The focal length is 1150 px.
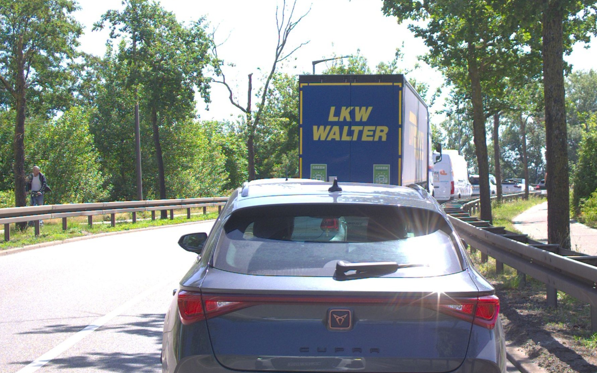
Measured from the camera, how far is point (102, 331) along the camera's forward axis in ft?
36.0

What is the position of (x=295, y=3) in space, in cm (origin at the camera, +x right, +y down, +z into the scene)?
(-14, -794, 5032)

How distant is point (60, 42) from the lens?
208 feet

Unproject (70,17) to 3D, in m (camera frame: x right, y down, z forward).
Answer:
(-12.80, -9.42, 64.63)

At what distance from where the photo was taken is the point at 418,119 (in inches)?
1165

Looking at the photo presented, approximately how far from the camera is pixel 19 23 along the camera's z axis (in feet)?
207

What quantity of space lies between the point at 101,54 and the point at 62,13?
3.14 metres

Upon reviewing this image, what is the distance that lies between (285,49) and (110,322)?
130ft

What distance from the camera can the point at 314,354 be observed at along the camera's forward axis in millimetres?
4872

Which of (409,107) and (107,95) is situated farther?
(107,95)

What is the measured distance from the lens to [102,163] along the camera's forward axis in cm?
4898

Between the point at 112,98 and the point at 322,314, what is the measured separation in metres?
49.6

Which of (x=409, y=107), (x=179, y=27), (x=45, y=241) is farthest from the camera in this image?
(x=179, y=27)

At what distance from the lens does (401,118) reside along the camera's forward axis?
2796 centimetres

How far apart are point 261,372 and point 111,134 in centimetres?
4898

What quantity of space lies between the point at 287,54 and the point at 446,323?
152 feet

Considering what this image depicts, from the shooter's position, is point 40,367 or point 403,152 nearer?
point 40,367

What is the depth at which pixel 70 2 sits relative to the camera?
6334cm

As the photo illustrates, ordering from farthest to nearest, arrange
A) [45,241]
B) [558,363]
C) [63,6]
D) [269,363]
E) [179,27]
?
[63,6] > [179,27] > [45,241] > [558,363] > [269,363]

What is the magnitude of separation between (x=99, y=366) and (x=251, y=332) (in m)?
4.43

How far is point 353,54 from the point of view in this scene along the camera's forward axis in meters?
60.9

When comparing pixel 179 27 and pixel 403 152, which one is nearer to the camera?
pixel 403 152

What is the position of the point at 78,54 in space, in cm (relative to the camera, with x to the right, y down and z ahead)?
(-1208, -722, 6316)
